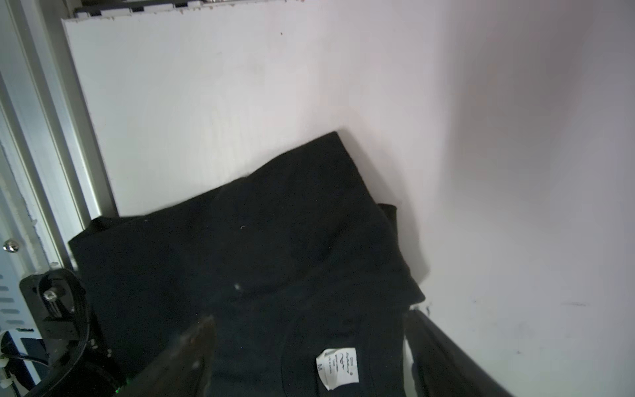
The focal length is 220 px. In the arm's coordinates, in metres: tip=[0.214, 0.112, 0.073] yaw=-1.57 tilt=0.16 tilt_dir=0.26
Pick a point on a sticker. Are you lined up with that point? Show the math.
Sticker: at (336, 361)
Where the gripper would land: (317, 253)
Error right in the picture: about 0.015 m
Error up in the picture: about -0.089 m
Picture right, in the arm's axes = (cos(yaw), sin(yaw)) = (cos(-1.57), sin(-1.57)) = (0.001, -1.000)
Picture up, in the arm's axes = (-sin(yaw), cos(yaw)) = (1.000, 0.001)
Move = error right * picture right + error up * picture up = 0.015 * (0.001, -1.000) + (-0.089) * (1.000, 0.001) = (-0.089, -0.015) m
New position = tip + move = (0.214, 0.112) + (-0.089, -0.015) = (0.125, 0.097) m
Distance to move = sqrt((-0.089)^2 + (-0.015)^2) = 0.090 m
Lined up (within 0.02 m)? 0.090 >= 0.02, so no
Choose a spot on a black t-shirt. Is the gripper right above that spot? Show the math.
Black t-shirt: at (274, 254)
Where the gripper would land: (317, 253)
Error right in the picture: about -0.028 m
Error up in the picture: about -0.002 m
Picture right, in the arm's axes = (cos(yaw), sin(yaw)) = (cos(-1.57), sin(-1.57)) = (0.001, -1.000)
Picture up, in the arm's axes = (-sin(yaw), cos(yaw)) = (1.000, 0.001)
Move = error right * picture right + error up * picture up = -0.028 * (0.001, -1.000) + (-0.002) * (1.000, 0.001) = (-0.002, 0.028) m
New position = tip + move = (0.214, 0.112) + (-0.002, 0.028) = (0.212, 0.140) m
Distance to move = sqrt((-0.002)^2 + 0.028^2) = 0.028 m
Lined up (within 0.02 m)? 0.028 >= 0.02, so no
